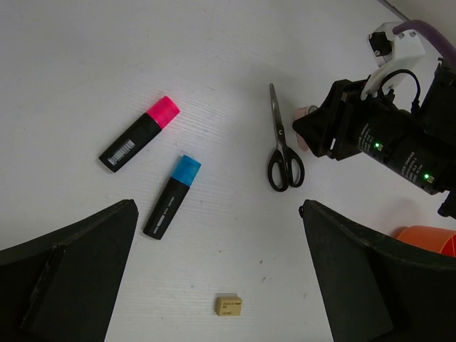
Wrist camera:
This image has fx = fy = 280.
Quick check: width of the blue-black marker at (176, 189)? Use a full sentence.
From the image, the width of the blue-black marker at (176, 189) is estimated at 2.5 centimeters.
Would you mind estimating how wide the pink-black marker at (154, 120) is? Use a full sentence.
The real width of the pink-black marker at (154, 120) is roughly 2.5 centimeters.
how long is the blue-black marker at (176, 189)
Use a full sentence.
The real-world length of the blue-black marker at (176, 189) comes to approximately 10.3 centimeters.
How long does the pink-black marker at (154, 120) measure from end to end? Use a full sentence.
The span of the pink-black marker at (154, 120) along its longest direction is 10.3 centimeters.
